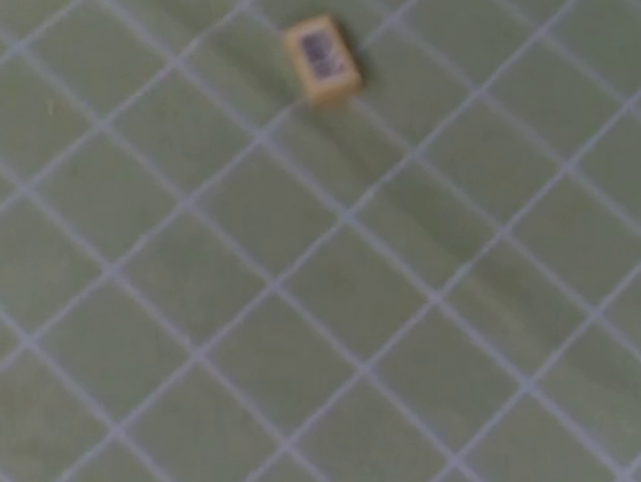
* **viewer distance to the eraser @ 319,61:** 45.6 cm.
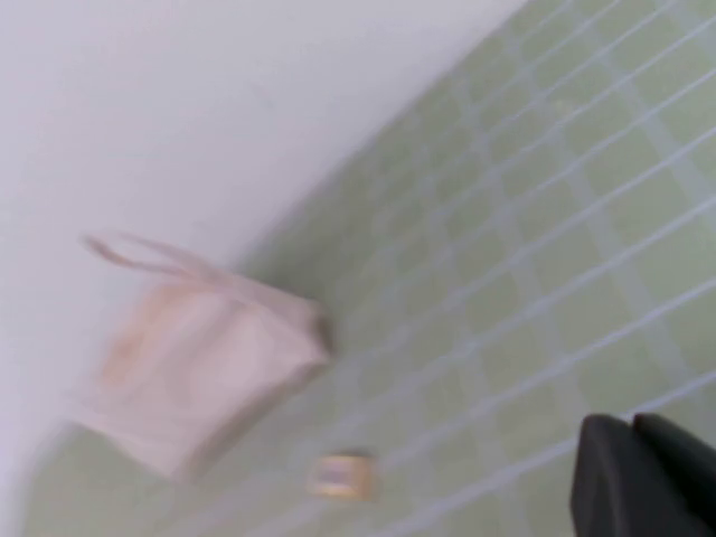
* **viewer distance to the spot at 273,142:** 61.2 cm.
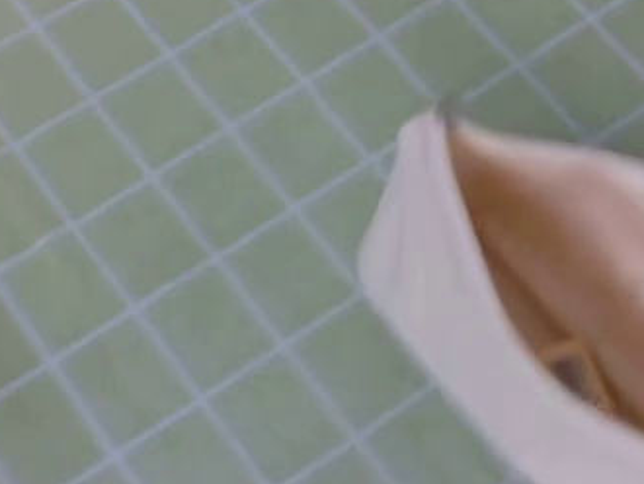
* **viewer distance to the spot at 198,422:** 48.0 cm.
